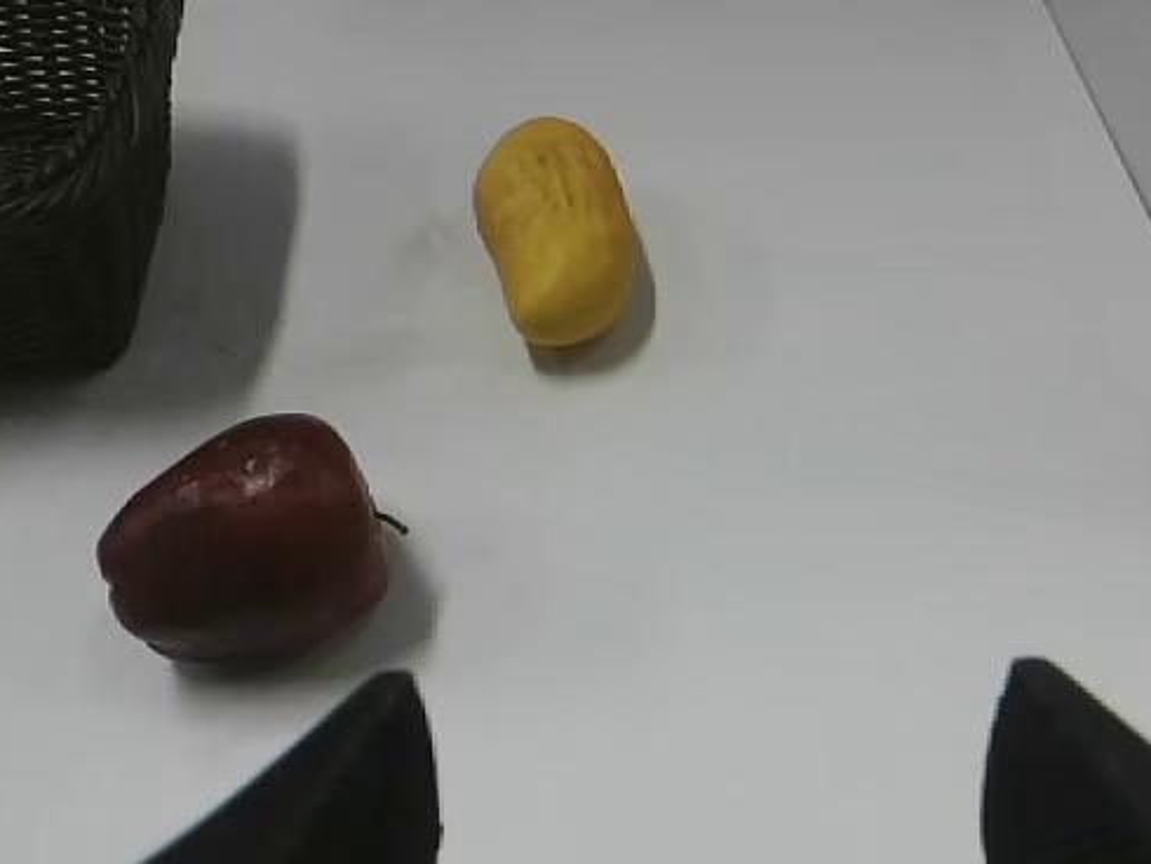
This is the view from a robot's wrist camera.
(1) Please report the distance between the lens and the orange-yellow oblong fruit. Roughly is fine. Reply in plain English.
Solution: The orange-yellow oblong fruit has a depth from the camera of 44 centimeters.
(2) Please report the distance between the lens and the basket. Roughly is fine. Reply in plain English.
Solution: The basket has a depth from the camera of 37 centimeters.
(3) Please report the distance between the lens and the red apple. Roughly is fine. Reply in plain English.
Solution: The red apple has a depth from the camera of 33 centimeters.
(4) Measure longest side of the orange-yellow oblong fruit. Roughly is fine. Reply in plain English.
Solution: The longest side of the orange-yellow oblong fruit is approximately 10 centimeters.
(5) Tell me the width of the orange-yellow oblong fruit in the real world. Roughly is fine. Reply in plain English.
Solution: To grasp the orange-yellow oblong fruit, the gripper must open about 6 centimeters.
